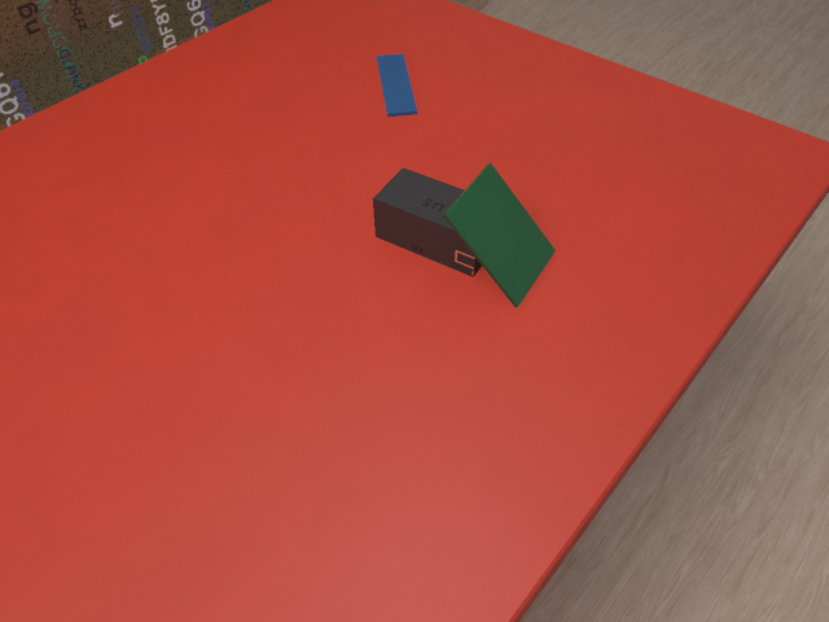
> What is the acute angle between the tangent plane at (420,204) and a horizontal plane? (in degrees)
0
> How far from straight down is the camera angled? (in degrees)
41
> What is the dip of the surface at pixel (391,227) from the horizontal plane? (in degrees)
90
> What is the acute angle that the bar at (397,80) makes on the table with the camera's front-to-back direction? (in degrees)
7
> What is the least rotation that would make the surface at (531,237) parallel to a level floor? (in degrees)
45
